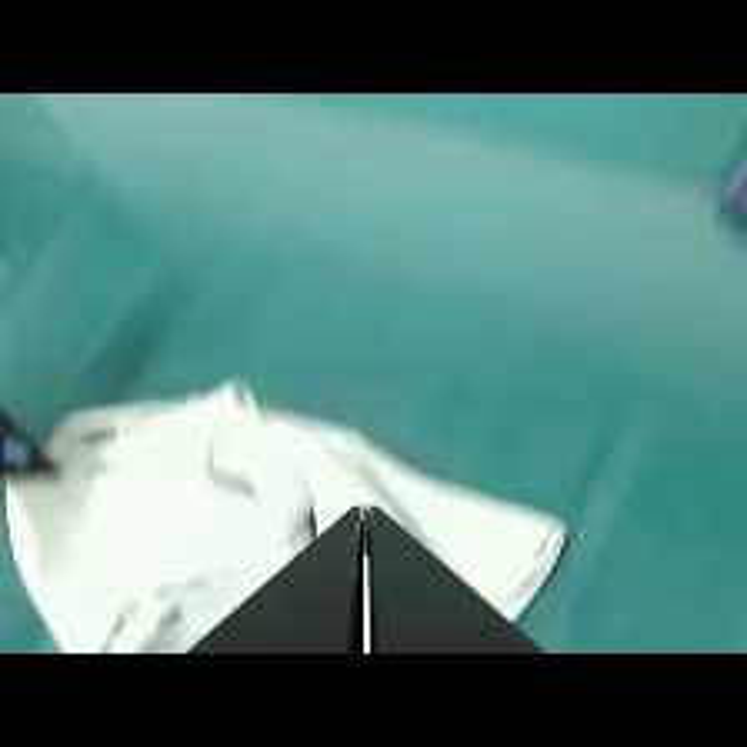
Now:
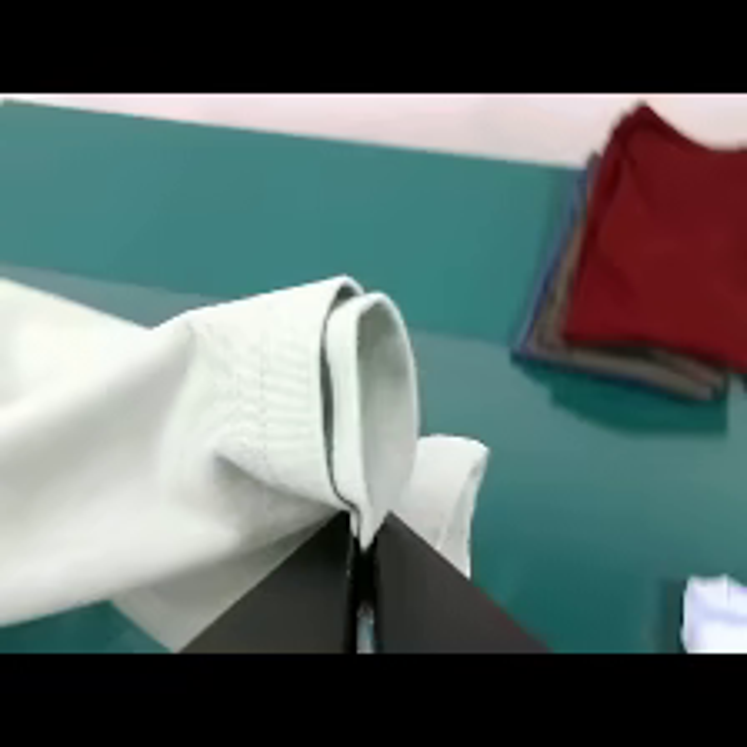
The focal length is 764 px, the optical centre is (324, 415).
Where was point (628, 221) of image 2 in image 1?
out of view
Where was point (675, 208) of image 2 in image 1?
out of view
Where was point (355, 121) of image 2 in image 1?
out of view
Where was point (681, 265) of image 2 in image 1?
out of view
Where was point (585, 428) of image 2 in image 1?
out of view
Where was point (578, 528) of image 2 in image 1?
out of view
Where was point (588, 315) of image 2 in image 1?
out of view
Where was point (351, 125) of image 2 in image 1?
out of view
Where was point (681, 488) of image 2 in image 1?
out of view
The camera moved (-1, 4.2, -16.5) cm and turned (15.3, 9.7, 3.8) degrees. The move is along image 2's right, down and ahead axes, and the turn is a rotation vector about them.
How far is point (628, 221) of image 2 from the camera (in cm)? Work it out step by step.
Match in image 1: out of view, so can't triangulate
Depth ≈ 68.1 cm
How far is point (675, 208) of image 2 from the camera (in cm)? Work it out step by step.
Match in image 1: out of view, so can't triangulate
Depth ≈ 68.0 cm
